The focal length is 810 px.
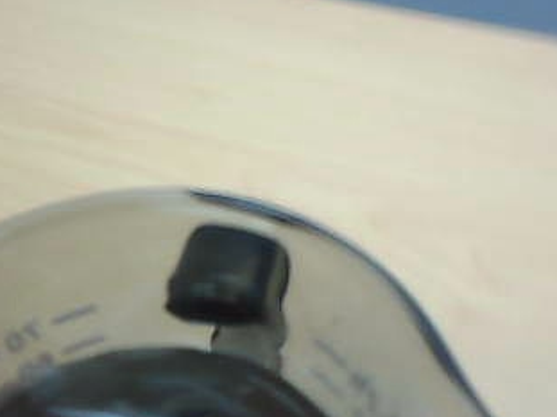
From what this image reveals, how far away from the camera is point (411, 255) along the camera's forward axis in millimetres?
360

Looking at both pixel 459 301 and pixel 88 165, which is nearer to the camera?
pixel 459 301

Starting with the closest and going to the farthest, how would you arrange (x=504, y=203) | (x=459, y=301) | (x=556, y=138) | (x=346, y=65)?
(x=459, y=301)
(x=504, y=203)
(x=556, y=138)
(x=346, y=65)

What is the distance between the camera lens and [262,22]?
51.9cm

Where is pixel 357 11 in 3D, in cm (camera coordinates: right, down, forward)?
(5.1, -12.8, 52.8)

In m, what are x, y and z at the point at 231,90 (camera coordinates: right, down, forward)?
(-0.027, -0.067, 0.460)

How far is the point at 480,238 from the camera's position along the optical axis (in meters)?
0.368

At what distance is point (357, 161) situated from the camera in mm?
410

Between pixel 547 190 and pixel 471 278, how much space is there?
0.238 feet

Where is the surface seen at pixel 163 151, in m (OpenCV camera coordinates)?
(-0.059, -0.030, 0.418)

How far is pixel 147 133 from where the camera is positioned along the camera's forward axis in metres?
0.430

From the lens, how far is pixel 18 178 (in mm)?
402

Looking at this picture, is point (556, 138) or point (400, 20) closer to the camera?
point (556, 138)

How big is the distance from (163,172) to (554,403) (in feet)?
0.681

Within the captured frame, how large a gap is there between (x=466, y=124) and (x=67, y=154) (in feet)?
0.688

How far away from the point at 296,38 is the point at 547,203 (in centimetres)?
19.4

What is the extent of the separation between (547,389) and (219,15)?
0.322m

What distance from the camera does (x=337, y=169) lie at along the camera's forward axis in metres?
0.406

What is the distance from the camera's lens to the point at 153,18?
0.523 meters

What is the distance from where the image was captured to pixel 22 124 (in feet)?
1.432

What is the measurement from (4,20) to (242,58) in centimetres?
16.5

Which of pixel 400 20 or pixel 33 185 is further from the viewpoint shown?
pixel 400 20

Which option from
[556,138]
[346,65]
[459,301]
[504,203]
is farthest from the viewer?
[346,65]
